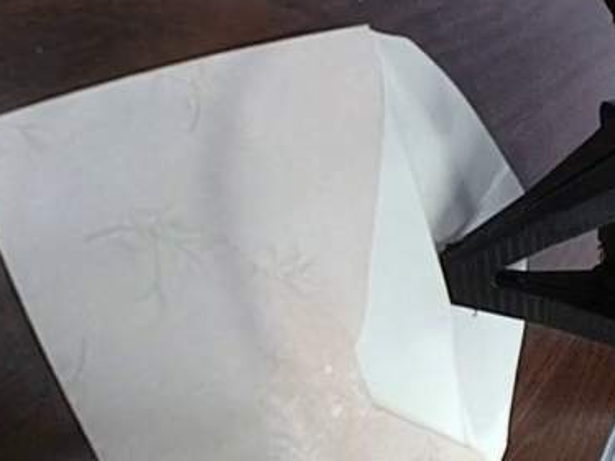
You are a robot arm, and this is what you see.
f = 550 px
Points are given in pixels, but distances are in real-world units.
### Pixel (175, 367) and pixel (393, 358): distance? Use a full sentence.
The 3D distance between pixel (175, 367) and pixel (393, 358) comes to 6.4 centimetres.

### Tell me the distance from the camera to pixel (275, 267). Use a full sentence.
The camera is separated from pixel (275, 267) by 11.8 centimetres.

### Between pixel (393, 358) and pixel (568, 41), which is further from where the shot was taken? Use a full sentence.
In this photo, of pixel (568, 41) and pixel (393, 358), the more distant one is pixel (568, 41).

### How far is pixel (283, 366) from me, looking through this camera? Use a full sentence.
In this image, the depth of pixel (283, 366) is roughly 11.7 centimetres.

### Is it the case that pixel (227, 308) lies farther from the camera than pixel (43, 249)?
Yes.

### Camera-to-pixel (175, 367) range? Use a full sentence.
Pixel (175, 367) is at a depth of 9.9 centimetres.

